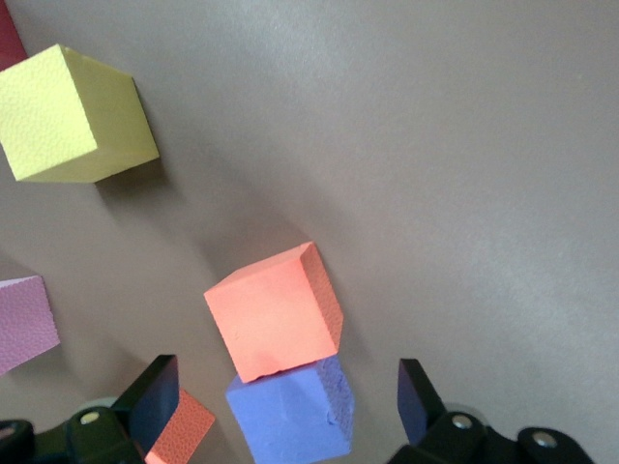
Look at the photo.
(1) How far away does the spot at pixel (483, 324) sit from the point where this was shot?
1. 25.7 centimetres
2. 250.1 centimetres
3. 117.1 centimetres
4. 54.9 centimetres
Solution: 1
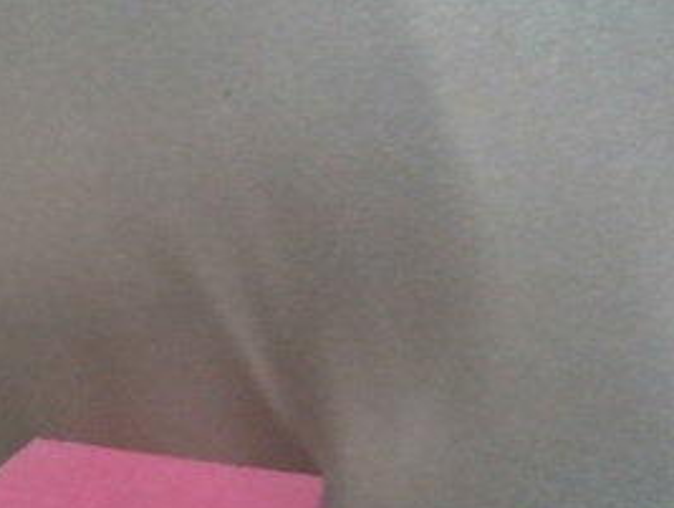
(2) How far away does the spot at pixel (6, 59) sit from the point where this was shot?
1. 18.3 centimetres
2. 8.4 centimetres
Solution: 1
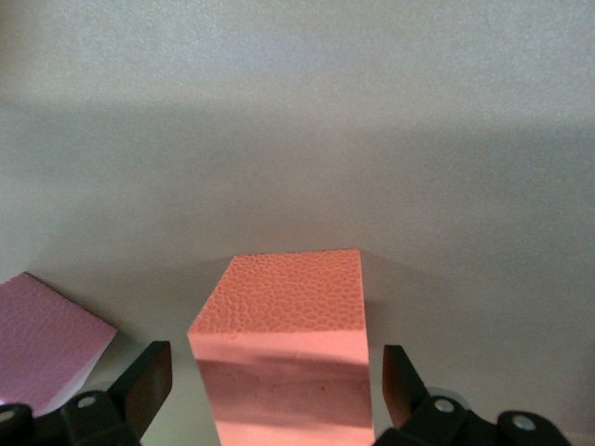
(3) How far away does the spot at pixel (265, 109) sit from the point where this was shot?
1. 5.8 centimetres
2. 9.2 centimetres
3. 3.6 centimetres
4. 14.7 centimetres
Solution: 4
